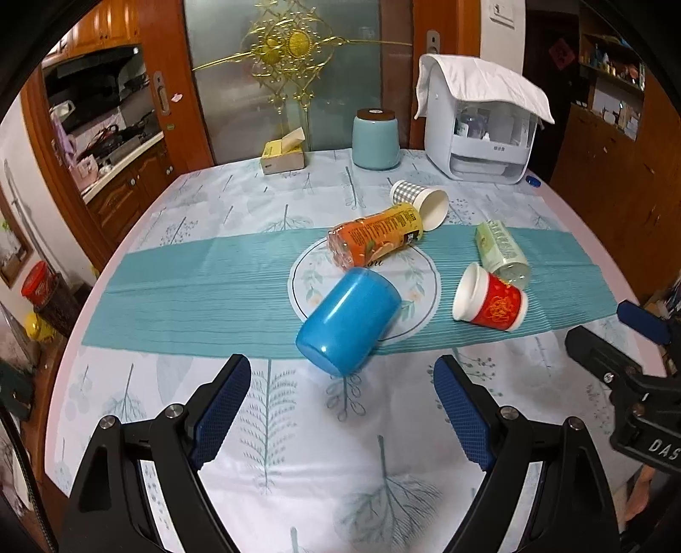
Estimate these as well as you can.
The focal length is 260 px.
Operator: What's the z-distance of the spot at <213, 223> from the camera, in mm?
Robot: 451
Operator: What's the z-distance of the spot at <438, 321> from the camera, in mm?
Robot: 295
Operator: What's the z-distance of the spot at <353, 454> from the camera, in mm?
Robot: 205
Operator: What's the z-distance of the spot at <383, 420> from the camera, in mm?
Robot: 225
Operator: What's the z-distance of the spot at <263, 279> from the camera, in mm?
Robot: 349
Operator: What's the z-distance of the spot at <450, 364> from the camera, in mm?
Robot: 99
